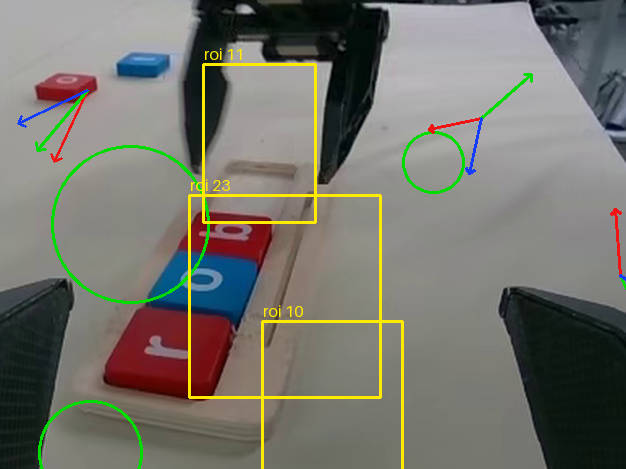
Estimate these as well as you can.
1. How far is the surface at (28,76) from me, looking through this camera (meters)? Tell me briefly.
Looks like 0.44 metres.
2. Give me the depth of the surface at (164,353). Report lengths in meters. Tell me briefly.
Close to 0.17 metres.
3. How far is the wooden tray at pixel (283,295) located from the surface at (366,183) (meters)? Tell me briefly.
Approximately 0.10 metres.
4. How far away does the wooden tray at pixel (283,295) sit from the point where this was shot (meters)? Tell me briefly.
About 0.21 metres from the camera.
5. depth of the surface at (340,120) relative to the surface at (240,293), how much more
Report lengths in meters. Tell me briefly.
Something like 0.05 metres.
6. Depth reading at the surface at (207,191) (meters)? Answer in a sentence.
The depth is 0.28 metres.
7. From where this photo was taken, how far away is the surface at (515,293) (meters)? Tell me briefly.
0.10 metres, roughly.
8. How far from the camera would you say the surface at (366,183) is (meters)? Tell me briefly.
Depth: 0.30 metres.
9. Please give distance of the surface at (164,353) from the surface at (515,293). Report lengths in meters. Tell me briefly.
Just about 0.10 metres.
